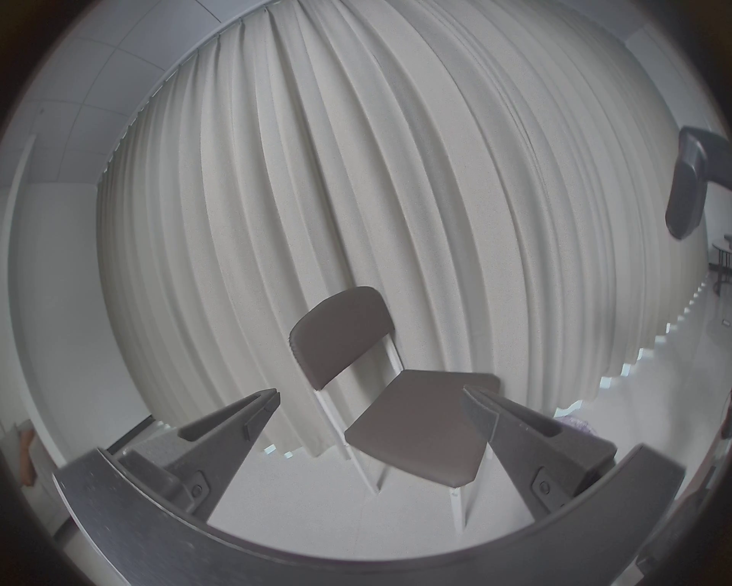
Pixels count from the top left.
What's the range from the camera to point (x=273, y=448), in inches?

Maybe 37.4 inches.

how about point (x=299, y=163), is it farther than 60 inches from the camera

Nope

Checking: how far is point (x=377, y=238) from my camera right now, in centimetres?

Point (x=377, y=238) sits about 66.0 centimetres away.

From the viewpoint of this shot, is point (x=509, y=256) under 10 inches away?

Nope

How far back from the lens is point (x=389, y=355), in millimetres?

Roughly 776 millimetres from the viewpoint.

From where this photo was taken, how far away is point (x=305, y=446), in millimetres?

Roughly 841 millimetres.

